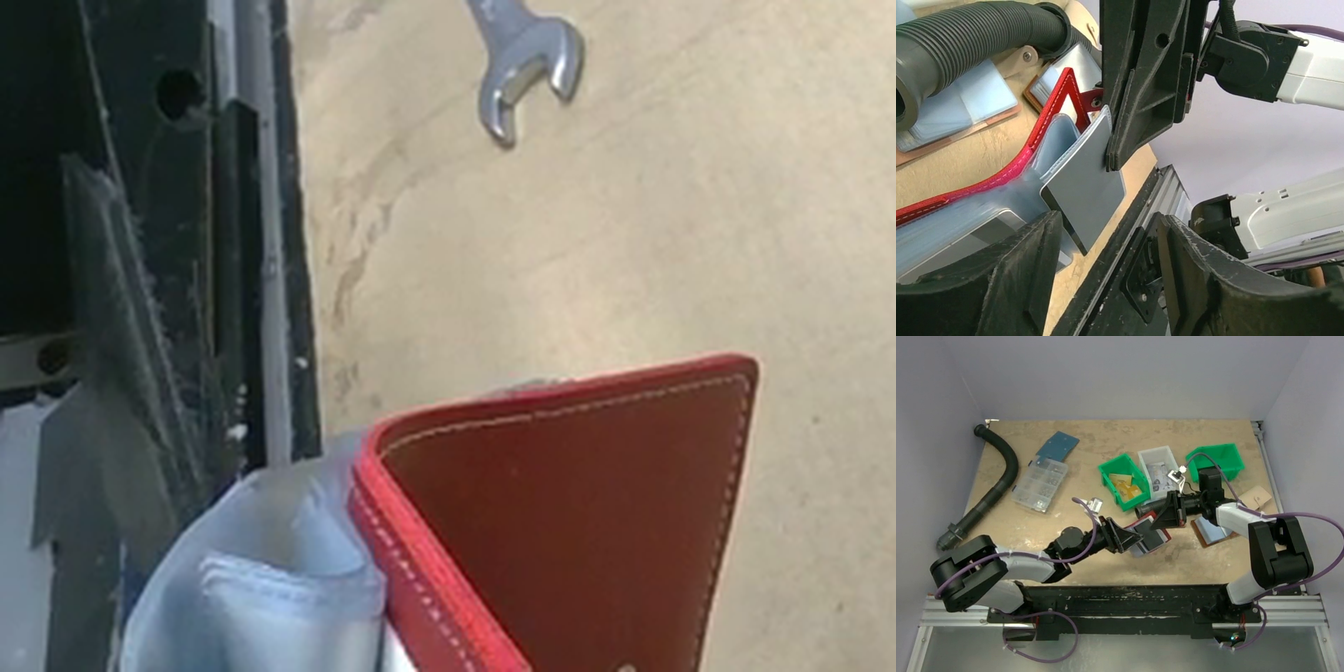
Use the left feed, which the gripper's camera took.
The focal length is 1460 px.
Give me the direct distance from the card holder at [573, 650] to the point at [152, 399]. Report lengths in m.
0.066 meters.

Say whether the card holder at [573, 650] is located less than 0.39 meters from the camera that shot this. (Y/N)
Y.

Estimate the camera's range to the point at [493, 446]. Report lengths in m.
0.151 meters.

